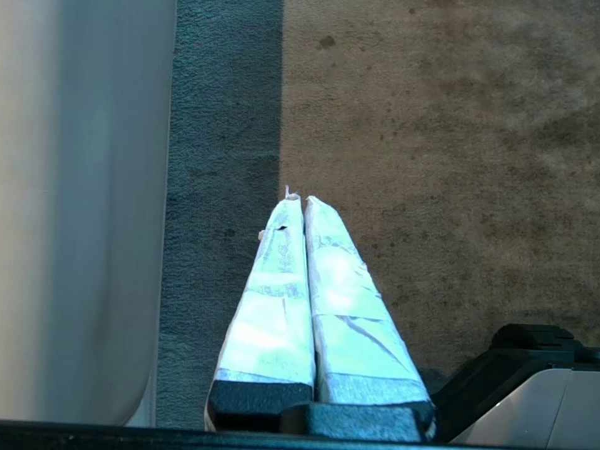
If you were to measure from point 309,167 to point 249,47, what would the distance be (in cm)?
21.2

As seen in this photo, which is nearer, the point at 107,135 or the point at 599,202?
the point at 107,135

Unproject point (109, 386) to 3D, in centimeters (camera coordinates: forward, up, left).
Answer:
(24.8, -10.4, 12.3)

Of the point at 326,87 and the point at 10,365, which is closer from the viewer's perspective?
the point at 10,365

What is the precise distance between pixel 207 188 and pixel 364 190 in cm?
23.5

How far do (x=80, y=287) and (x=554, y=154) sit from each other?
2.204 ft

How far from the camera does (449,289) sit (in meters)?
0.614

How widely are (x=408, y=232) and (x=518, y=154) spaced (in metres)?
0.205

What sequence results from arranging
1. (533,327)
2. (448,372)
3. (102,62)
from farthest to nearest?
1. (448,372)
2. (533,327)
3. (102,62)

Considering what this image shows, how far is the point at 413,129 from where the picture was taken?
63.0 cm

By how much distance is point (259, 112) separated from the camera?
0.619 metres

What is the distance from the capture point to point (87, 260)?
217mm

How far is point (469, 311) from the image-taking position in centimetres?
61.3

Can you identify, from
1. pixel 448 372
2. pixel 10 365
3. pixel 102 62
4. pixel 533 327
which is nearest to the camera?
pixel 10 365

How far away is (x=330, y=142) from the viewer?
2.037ft

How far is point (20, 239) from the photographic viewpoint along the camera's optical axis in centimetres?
17.2

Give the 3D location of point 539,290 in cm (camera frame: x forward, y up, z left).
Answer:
(62.1, -9.7, -34.9)

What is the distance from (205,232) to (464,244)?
38.4 cm

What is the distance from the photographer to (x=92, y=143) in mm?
220

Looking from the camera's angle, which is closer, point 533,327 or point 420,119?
point 533,327

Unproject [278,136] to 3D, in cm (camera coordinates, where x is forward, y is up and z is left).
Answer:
(61.7, 13.4, 3.4)

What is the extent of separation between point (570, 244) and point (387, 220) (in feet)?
0.888

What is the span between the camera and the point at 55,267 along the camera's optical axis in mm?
192
